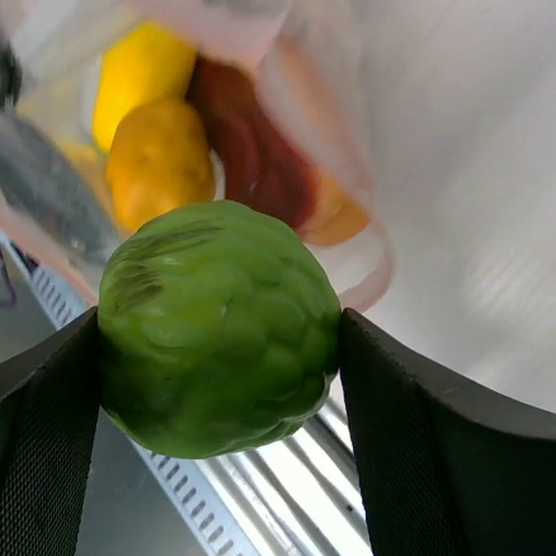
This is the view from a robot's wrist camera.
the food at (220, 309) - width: 63 mm.
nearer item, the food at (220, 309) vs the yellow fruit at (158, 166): The food.
